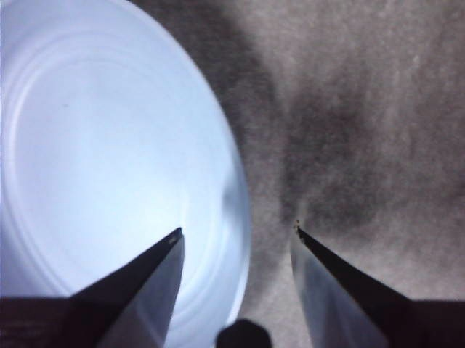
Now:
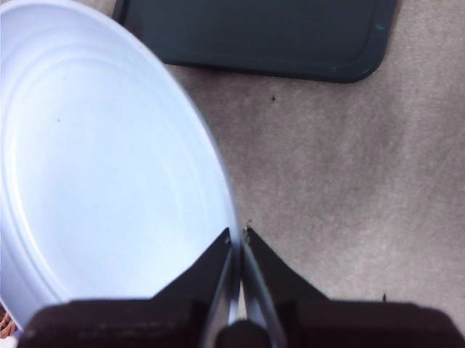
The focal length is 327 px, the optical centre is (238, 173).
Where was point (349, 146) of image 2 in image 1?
[333, 70]
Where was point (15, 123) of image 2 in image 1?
out of view
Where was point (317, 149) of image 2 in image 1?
[276, 79]
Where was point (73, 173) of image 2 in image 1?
out of view
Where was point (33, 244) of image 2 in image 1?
out of view
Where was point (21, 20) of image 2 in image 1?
out of view
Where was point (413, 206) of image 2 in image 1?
[451, 185]
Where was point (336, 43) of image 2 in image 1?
out of view
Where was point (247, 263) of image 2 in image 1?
on the gripper
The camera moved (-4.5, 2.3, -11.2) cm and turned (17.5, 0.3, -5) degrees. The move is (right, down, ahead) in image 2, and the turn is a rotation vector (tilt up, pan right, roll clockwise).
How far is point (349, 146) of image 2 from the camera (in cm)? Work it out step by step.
Same point in image 1: (333, 70)
Lens distortion: small
With the camera's turn undone = (333, 70) rotated by (-17.5, -0.3, 5) degrees = (331, 181)
Shift in y = 181 - 146 = 35 px
Pixels from centre = 181 - 173 = 8 px
Depth = (focal length · move down - pixels from centre · move ahead) / shift = (327 · 2.3 - 8 · (-11.2)) / 35 = (752.1 - (-89.6)) / 35 = 841.7 / 35 = 24.0 cm
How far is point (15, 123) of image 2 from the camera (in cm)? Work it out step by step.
Same point in image 1: out of view, so can't triangulate
Depth by eye ≈ 19.1 cm
